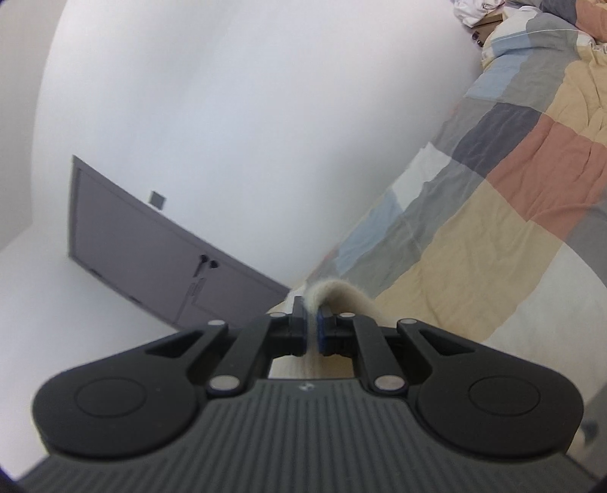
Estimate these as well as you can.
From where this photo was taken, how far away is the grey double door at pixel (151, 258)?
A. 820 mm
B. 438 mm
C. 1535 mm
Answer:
C
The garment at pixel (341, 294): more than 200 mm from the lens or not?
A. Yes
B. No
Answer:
B
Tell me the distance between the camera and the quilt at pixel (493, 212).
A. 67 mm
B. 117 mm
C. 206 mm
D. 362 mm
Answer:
D
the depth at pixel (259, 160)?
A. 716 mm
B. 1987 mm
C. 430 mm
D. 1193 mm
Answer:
D
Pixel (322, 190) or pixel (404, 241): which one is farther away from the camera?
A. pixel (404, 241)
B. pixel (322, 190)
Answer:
B
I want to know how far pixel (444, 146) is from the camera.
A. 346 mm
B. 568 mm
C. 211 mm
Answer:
B
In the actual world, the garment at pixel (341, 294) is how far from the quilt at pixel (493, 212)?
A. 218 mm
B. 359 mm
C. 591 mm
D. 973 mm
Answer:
B
